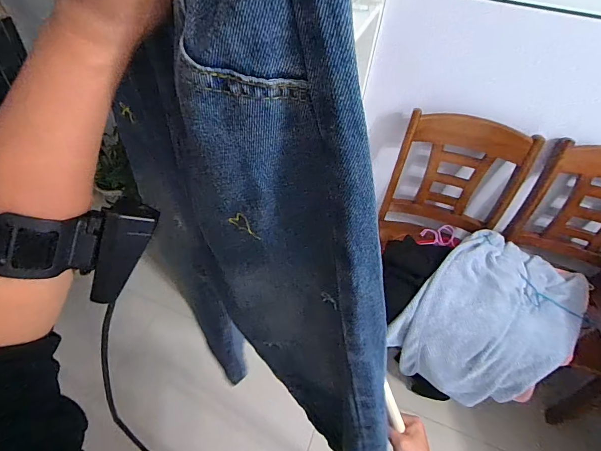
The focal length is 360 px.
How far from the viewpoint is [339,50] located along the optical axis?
0.140 metres

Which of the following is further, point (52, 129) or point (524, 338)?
point (524, 338)

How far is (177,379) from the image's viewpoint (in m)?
1.495

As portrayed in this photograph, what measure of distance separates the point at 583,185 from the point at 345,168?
50.43 inches

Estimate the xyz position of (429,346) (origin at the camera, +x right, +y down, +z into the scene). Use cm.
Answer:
(39.9, 37.5, 113.7)

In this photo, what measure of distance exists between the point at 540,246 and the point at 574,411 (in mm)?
545

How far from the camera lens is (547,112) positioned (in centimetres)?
142.1

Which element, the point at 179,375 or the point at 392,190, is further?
the point at 179,375

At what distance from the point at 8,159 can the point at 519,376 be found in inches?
50.02

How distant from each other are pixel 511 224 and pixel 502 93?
57.3 cm

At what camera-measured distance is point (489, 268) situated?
1142mm

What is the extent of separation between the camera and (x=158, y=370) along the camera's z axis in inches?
59.07

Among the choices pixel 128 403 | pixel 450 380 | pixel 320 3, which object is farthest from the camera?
pixel 128 403

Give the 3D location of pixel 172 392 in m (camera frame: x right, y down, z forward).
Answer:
(-0.529, 0.692, 1.478)

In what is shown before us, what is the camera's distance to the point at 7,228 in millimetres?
187

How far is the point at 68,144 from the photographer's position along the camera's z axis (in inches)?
7.54

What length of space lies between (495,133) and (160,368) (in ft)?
5.049

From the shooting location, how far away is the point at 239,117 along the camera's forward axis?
0.171 meters

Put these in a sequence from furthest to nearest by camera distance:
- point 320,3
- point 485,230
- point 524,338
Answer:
point 485,230
point 524,338
point 320,3

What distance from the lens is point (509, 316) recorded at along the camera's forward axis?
1072mm

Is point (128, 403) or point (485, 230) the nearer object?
point (485, 230)

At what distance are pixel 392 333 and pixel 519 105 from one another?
40.83 inches

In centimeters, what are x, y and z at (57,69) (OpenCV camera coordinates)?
(-11.8, -7.6, 16.9)
